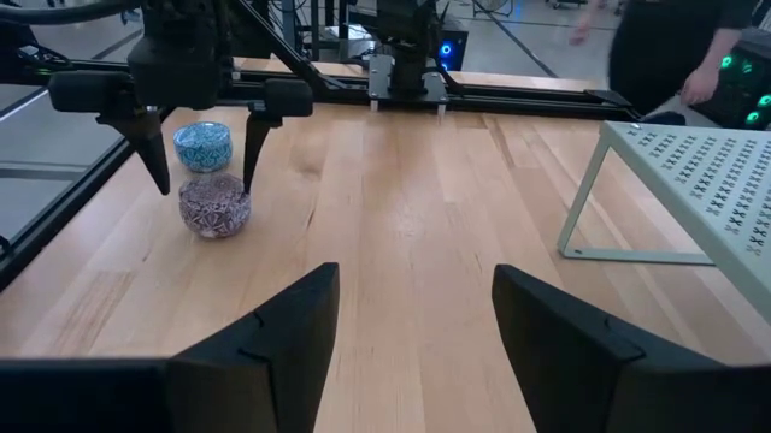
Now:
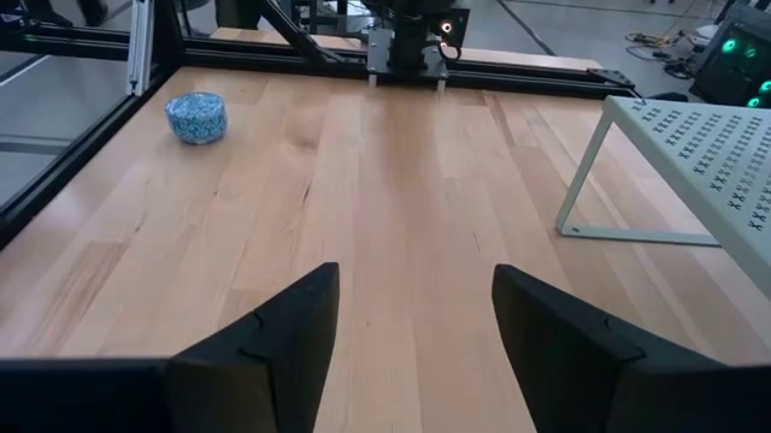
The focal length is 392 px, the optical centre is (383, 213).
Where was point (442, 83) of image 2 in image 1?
[442, 107]
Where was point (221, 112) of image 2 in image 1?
[226, 141]
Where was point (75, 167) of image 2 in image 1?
[84, 197]
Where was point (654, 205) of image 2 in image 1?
[656, 224]
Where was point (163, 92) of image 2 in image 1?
[170, 122]
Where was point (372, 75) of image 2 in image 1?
[374, 100]
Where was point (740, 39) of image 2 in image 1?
[737, 55]
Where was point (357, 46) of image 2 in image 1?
[358, 72]
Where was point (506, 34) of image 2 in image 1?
[505, 56]
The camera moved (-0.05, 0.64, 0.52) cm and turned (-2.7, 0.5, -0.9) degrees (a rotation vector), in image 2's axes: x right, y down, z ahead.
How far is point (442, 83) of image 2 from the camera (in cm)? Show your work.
In image 1: (442, 107)
Lens distortion: small
Without the rotation = (442, 107) rotated by (2.7, -0.5, 0.9) degrees = (441, 88)
Shift in y = 88 - 83 = 5 px, too small to triangulate
Depth by eye ≈ 59.9 cm
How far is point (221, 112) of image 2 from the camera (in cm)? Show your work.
In image 1: (226, 141)
Lens distortion: small
Without the rotation = (226, 141) rotated by (2.7, -0.5, 0.9) degrees = (222, 119)
Shift in y = 119 - 112 = 7 px, too small to triangulate
Depth by eye ≈ 43.8 cm
